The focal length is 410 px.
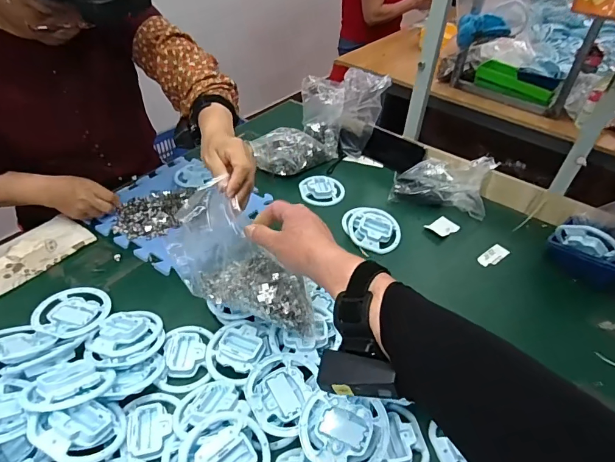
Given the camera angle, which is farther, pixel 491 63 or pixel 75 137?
pixel 491 63

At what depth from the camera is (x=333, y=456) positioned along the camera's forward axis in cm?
48.1

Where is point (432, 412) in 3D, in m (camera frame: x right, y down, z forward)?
(0.094, 0.136, 0.304)

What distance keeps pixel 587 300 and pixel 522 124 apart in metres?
0.836

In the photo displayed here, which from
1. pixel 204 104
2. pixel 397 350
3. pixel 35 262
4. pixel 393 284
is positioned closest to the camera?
pixel 397 350

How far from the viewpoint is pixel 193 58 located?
0.713 m

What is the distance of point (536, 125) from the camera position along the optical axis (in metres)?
1.363

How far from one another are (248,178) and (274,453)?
352 millimetres

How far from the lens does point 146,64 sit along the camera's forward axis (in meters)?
0.753

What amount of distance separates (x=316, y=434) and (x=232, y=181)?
329 mm

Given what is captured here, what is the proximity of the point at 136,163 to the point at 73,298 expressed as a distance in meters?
0.431

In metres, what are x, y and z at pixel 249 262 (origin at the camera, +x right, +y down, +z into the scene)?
(-0.092, 0.050, 0.642)

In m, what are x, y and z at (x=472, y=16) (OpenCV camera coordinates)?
(0.527, -0.684, 1.297)

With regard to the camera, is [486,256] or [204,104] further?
[486,256]

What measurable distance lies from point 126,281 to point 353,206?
1.610 feet

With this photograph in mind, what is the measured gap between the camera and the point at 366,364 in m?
0.344

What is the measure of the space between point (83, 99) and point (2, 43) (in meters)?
0.145

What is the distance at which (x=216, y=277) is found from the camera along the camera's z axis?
0.609m

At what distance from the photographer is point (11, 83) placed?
0.709 metres

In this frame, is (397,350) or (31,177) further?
(31,177)

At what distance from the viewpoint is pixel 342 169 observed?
1.025 m

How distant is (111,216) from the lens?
829 millimetres

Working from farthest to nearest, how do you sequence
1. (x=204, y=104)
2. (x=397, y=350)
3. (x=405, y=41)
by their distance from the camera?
(x=405, y=41), (x=204, y=104), (x=397, y=350)
